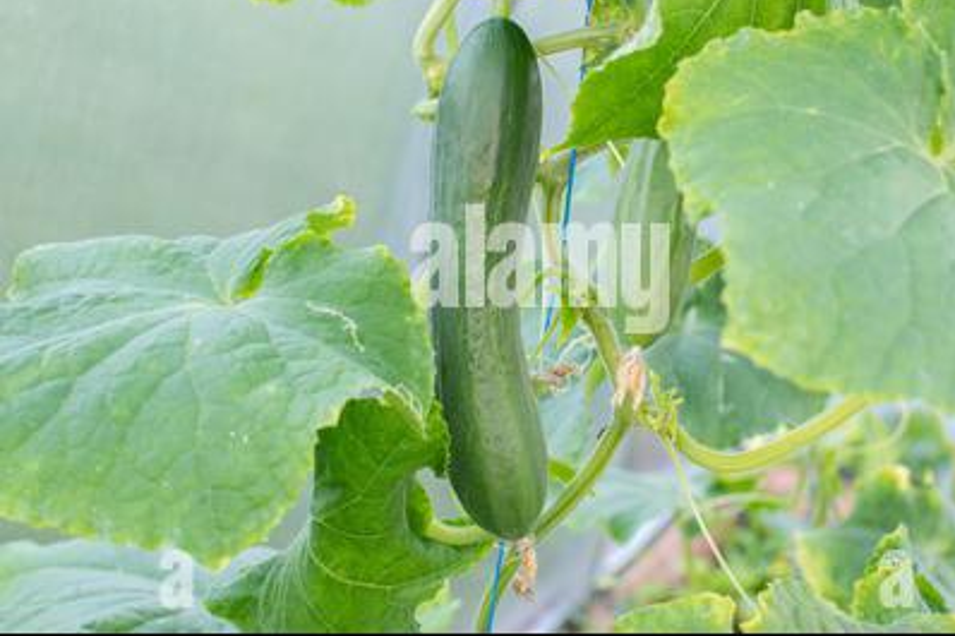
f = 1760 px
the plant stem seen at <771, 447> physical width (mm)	8
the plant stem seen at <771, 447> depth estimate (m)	0.715
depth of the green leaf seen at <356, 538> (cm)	66.4
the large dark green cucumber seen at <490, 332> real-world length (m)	0.193
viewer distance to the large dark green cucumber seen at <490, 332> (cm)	66.9
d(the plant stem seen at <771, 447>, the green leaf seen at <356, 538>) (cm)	17.4
